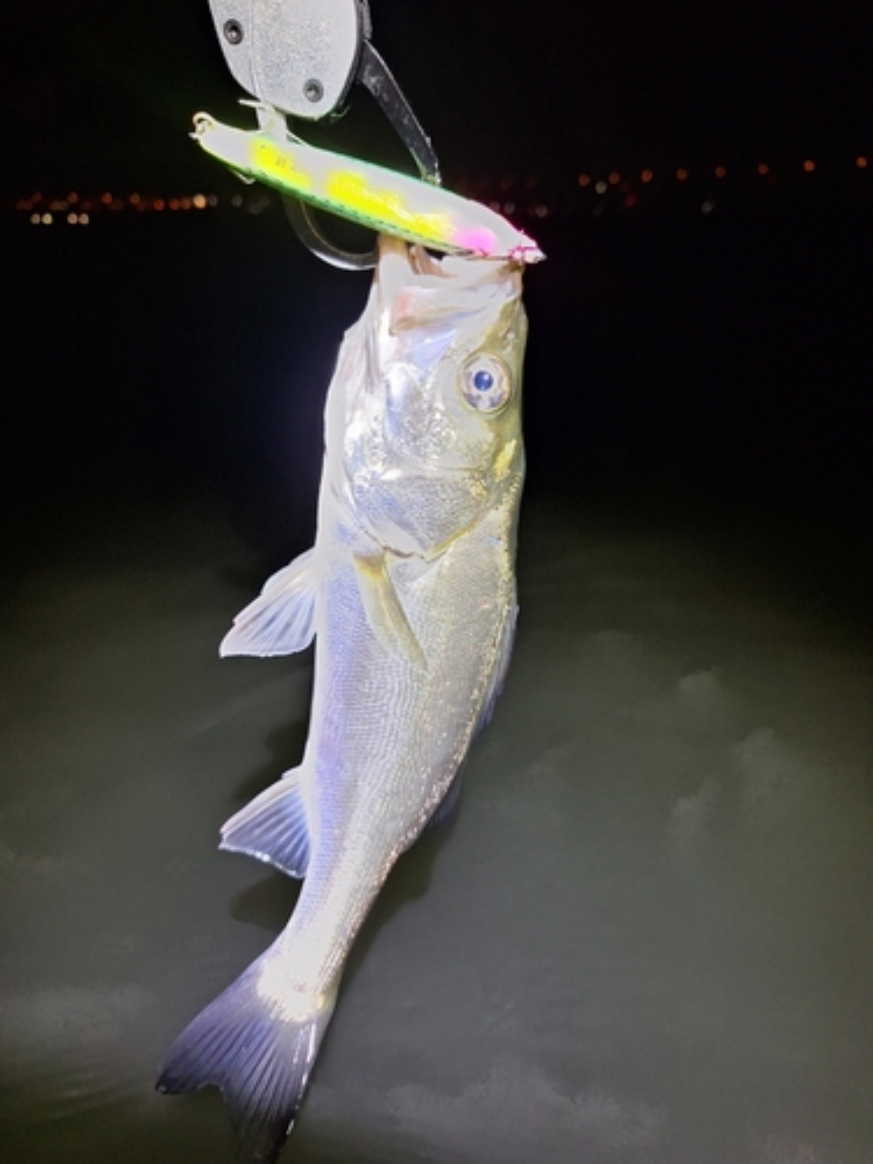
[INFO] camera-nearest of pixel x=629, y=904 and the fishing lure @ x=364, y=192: fishing lure @ x=364, y=192
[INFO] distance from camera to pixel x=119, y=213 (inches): 22.3
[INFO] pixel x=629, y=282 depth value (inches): 23.0
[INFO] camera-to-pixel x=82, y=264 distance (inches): 22.5
